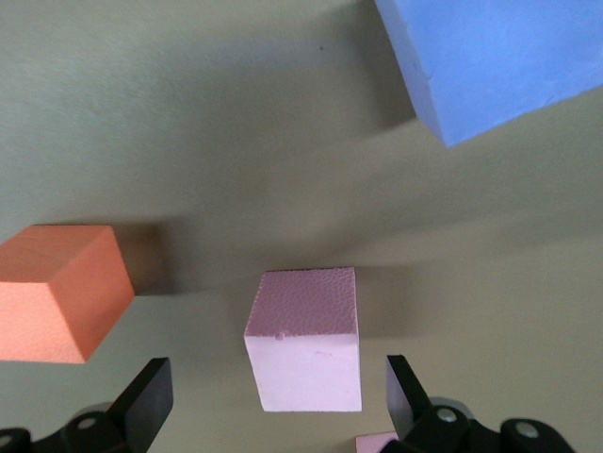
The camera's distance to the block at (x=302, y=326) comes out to 187mm.
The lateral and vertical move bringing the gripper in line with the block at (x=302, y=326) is 11mm to the right and 7mm up.
